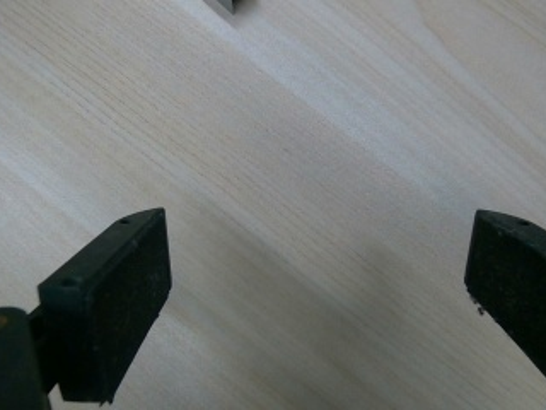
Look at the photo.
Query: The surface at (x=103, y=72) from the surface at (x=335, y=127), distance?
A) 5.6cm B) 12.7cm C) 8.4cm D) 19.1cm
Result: C) 8.4cm
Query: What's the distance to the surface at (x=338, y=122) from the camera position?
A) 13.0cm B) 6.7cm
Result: A) 13.0cm
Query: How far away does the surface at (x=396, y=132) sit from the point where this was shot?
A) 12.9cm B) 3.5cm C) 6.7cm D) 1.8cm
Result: A) 12.9cm
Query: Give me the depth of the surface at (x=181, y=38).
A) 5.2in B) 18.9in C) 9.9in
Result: A) 5.2in
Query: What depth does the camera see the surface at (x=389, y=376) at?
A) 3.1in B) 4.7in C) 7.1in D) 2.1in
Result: B) 4.7in
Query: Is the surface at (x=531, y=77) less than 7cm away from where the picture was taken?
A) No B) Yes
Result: A) No
